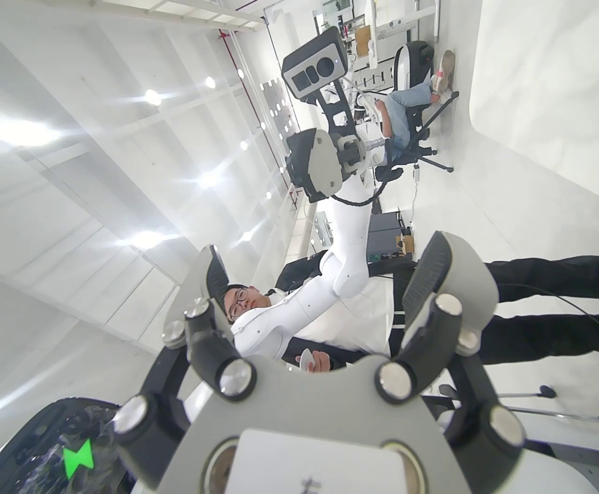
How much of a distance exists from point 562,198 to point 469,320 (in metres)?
1.500

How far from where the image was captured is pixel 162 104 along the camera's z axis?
376.4 cm

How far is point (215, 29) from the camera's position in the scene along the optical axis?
5179mm

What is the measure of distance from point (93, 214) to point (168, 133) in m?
1.790

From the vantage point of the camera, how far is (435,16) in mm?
1914

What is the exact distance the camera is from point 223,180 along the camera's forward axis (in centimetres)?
466.9

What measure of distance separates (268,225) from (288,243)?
98.2 cm

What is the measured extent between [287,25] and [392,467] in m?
7.137

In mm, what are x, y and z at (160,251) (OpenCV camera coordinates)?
(-2807, 374, 3717)

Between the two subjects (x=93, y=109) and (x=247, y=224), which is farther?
(x=247, y=224)

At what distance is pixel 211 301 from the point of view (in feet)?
0.279

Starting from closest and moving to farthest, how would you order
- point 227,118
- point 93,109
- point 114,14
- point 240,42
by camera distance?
point 93,109
point 114,14
point 227,118
point 240,42

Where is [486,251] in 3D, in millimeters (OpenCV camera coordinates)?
(1426, 172, 1753)

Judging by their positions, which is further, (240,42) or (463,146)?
(240,42)

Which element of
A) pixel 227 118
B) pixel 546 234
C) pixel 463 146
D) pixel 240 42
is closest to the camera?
pixel 546 234

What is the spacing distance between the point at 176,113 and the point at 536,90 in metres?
5.091

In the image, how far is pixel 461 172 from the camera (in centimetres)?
196.0

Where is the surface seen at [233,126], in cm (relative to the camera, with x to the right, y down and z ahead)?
(-206.3, -257.4, 512.1)

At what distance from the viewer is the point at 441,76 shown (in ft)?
5.898

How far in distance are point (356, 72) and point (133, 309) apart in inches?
188.68

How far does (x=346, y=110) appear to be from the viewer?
26.9 cm

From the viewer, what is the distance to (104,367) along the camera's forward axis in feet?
10.065

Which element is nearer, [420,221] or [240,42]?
[420,221]
